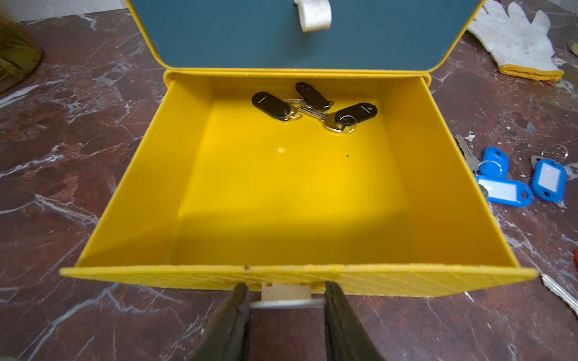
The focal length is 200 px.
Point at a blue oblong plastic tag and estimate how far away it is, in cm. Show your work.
Location: (508, 192)
Edge pixels: (501, 203), (506, 179)
Apparent size = sqrt((506 - 501)^2 + (203 - 179)^2) = 25 px
Real size ≈ 2.3 cm
Distance from the camera = focal length * real size / apparent size = 200 * 2.3 / 25 = 18.4 cm
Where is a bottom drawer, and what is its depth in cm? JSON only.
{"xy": [250, 198], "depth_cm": 16.8}
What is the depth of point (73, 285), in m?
0.141
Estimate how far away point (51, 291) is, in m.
0.139
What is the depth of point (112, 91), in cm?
23.8
